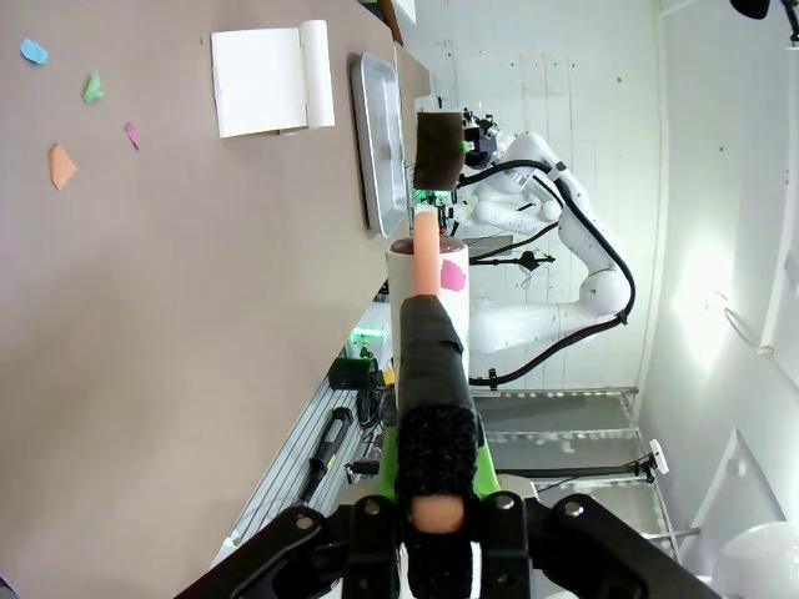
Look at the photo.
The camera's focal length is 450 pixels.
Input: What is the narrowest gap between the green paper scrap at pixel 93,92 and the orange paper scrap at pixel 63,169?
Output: 35 mm
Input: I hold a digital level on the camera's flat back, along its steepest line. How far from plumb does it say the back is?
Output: 12°
